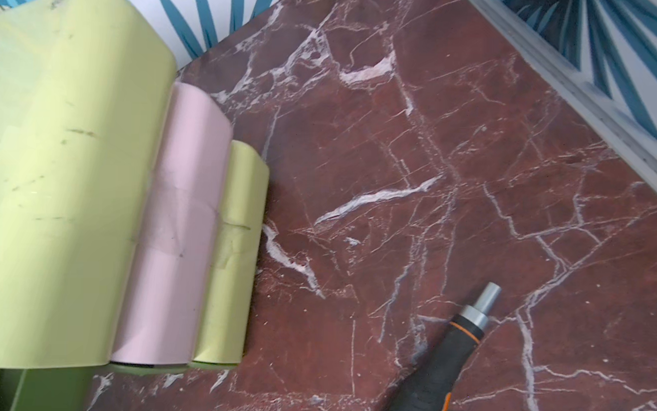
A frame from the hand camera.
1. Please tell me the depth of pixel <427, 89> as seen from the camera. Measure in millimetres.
The depth is 380 millimetres.
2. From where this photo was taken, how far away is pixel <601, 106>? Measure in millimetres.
373 millimetres from the camera.
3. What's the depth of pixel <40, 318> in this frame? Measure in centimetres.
Approximately 14.2 centimetres.
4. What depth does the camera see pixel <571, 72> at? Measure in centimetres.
39.6 centimetres, roughly.
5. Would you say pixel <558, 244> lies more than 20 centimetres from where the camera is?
Yes.
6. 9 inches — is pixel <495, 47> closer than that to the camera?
No.
